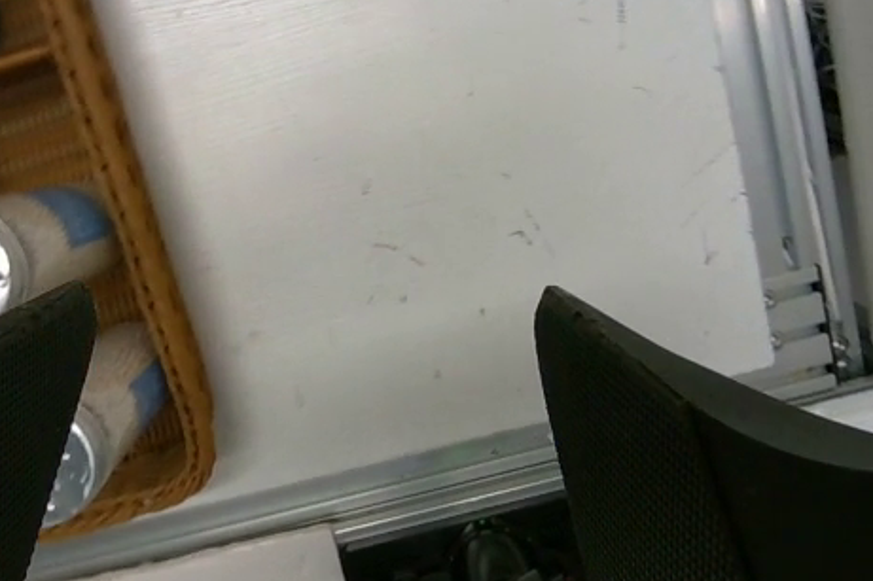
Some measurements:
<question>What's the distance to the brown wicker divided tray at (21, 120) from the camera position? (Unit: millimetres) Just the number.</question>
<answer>456</answer>
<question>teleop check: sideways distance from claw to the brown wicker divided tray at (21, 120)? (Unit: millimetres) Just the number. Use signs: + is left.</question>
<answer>194</answer>
